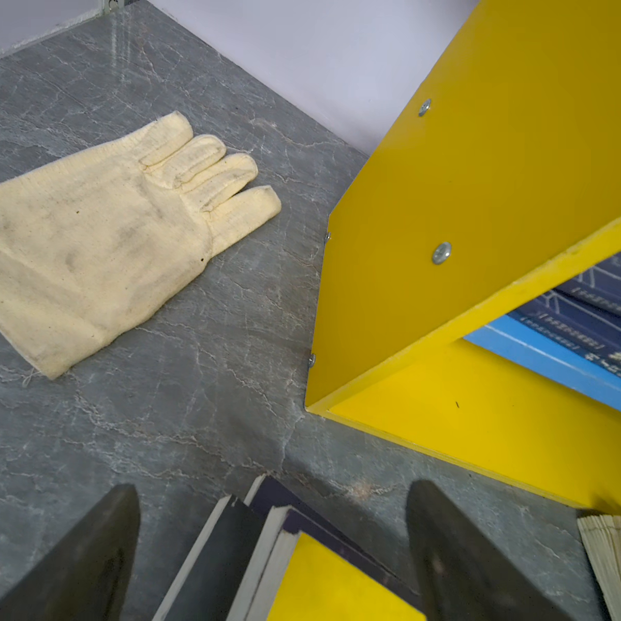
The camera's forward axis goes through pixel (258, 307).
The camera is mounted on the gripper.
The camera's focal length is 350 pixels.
Could you estimate how far the cream glove is from the gripper's fingertips in each direction? Please give signed x, y, z in cm, where the axes are x right, y down, z forward. (-12.5, -8.6, 14.9)
xyz of the yellow book relative to the camera, in cm, axes x right, y down, z forward. (2.8, 10.8, 14.4)
